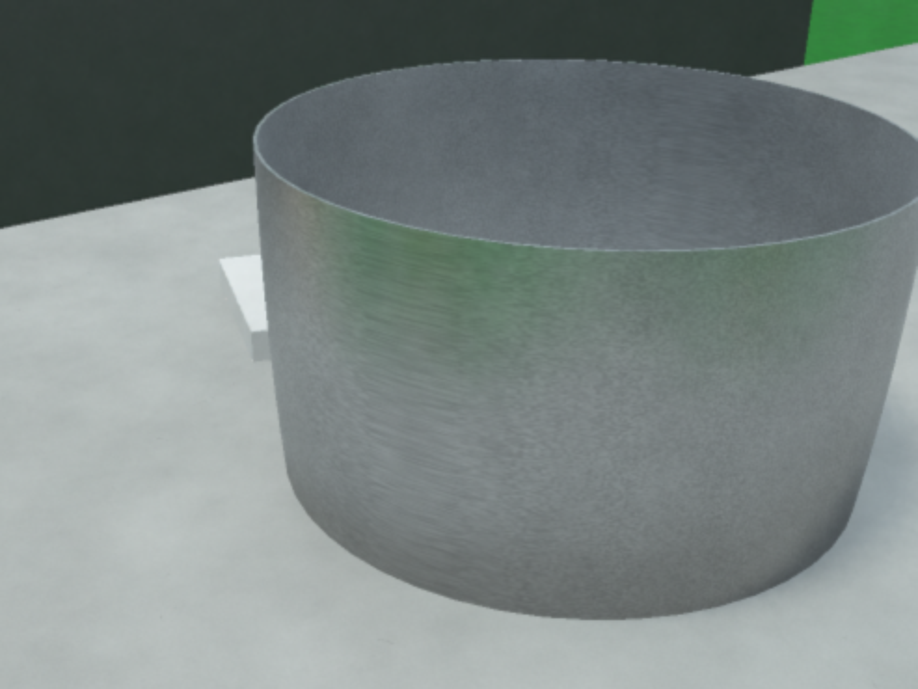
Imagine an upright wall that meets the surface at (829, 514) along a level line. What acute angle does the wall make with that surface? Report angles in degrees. 5°
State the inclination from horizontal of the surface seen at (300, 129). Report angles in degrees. 90°
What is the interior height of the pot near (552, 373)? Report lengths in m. 0.13 m
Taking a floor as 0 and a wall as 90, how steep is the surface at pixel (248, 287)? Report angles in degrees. 0°
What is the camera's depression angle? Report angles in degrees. 26°
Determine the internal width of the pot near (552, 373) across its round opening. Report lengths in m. 0.23 m
